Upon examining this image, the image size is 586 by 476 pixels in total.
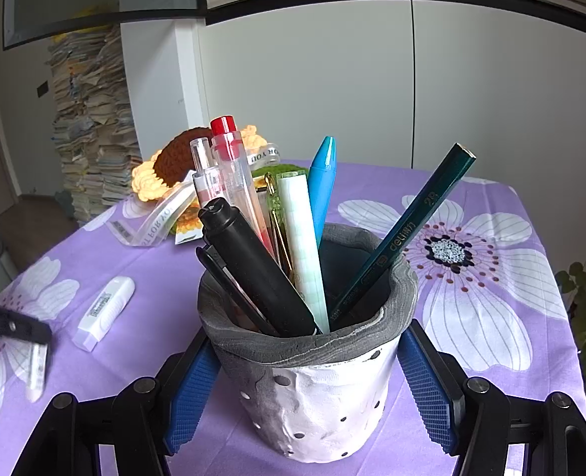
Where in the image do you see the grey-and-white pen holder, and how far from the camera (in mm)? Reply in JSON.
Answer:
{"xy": [315, 401], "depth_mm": 85}

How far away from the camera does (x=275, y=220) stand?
10.5 centimetres

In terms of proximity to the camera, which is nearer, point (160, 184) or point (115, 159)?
point (160, 184)

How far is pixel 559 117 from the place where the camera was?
42.1 centimetres

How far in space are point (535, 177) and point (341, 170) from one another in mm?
458

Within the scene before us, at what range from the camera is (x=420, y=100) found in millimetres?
547

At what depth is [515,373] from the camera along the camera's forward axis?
14.2 centimetres

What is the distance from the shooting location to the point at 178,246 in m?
0.313

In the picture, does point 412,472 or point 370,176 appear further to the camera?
point 370,176

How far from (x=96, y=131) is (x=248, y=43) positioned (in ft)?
2.701

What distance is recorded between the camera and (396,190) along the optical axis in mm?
378

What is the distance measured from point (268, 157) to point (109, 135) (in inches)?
38.73

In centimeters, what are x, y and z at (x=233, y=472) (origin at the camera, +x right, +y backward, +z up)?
(-3.2, -12.1, -11.8)

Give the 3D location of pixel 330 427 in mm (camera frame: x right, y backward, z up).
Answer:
(13, -96, -69)

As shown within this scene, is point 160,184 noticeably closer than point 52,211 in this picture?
Yes

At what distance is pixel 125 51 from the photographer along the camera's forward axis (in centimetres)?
67.6

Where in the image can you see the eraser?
(36,366)

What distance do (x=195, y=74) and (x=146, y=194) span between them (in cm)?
50.3

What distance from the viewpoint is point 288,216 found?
0.102 meters
